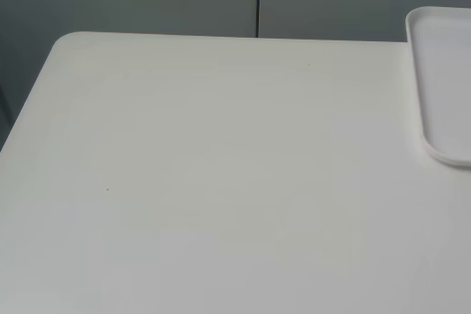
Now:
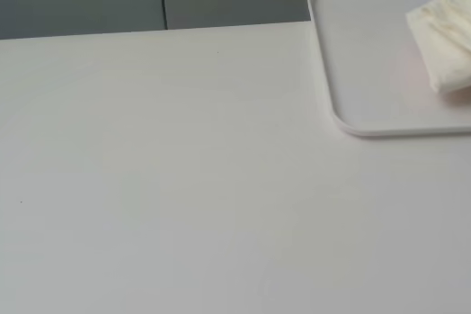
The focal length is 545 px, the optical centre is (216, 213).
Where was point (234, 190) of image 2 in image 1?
[313, 203]
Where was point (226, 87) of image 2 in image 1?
[315, 100]
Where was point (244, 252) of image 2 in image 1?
[317, 266]
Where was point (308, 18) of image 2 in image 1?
[405, 39]
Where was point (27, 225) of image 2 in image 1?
[110, 211]
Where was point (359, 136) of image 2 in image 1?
[446, 163]
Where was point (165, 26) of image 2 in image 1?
[258, 34]
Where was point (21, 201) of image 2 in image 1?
[107, 188]
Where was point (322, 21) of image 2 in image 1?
[419, 44]
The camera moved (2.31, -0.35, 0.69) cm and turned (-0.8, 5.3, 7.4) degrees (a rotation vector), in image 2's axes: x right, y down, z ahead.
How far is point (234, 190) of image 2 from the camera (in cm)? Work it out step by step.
In image 1: (313, 203)
Lens distortion: small
With the camera's turn undone = (313, 203) rotated by (0.8, -5.3, -7.4) degrees = (259, 187)
Parallax in x = 259 - 234 = 25 px
Pixels from centre = 259 - 216 = 43 px
Depth = (focal length * move right - pixels from centre * move ahead) / parallax = (545 * 2.31 - 43 * 0.69) / 25 = (1258.95 - 29.67) / 25 = 1229.28 / 25 = 49.2 cm
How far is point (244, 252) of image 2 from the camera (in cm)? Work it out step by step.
In image 1: (317, 266)
Lens distortion: small
With the camera's turn undone = (317, 266) rotated by (0.8, -5.3, -7.4) degrees = (271, 248)
Parallax in x = 271 - 244 = 27 px
Pixels from centre = 271 - 216 = 55 px
Depth = (focal length * move right - pixels from centre * move ahead) / parallax = (545 * 2.31 - 55 * 0.69) / 27 = (1258.95 - 37.95) / 27 = 1221 / 27 = 45.2 cm
